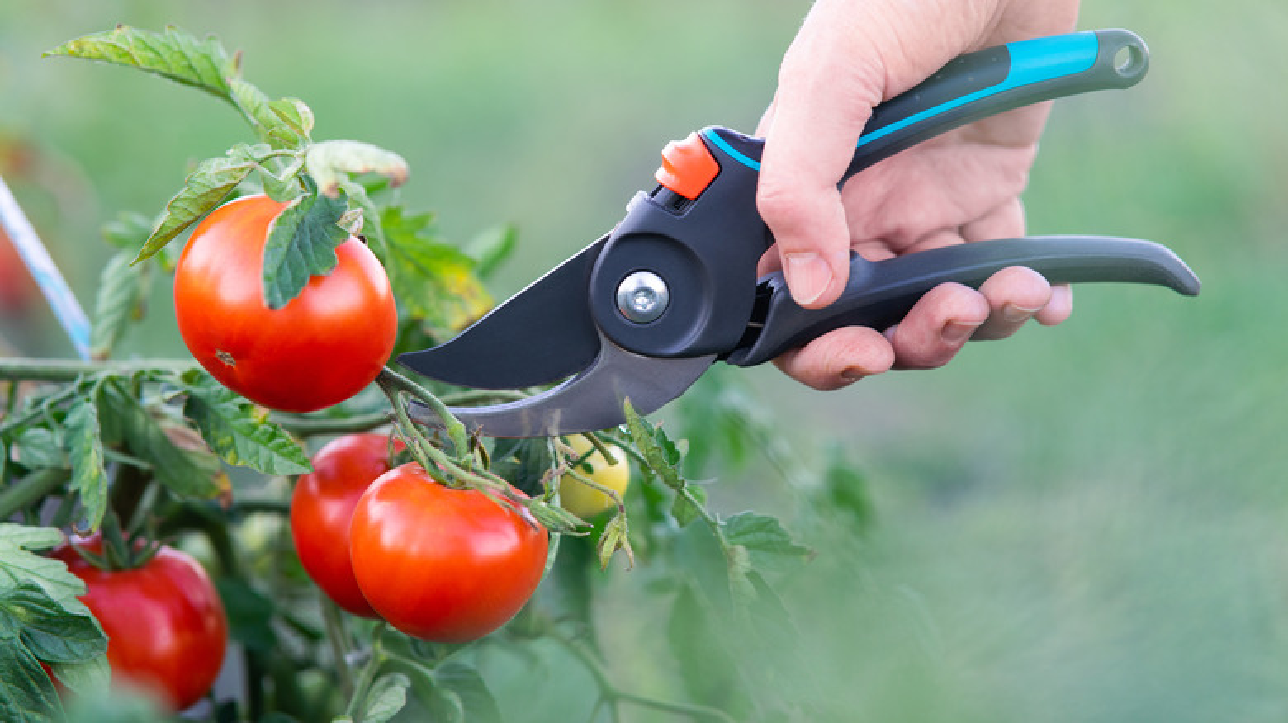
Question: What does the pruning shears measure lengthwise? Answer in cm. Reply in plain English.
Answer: It measures roughly 21.9 centimetres.

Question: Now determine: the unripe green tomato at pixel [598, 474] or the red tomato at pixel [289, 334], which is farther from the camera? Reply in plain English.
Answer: The unripe green tomato is more distant.

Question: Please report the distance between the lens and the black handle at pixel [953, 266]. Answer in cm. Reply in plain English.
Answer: Looks like 50.2 centimetres.

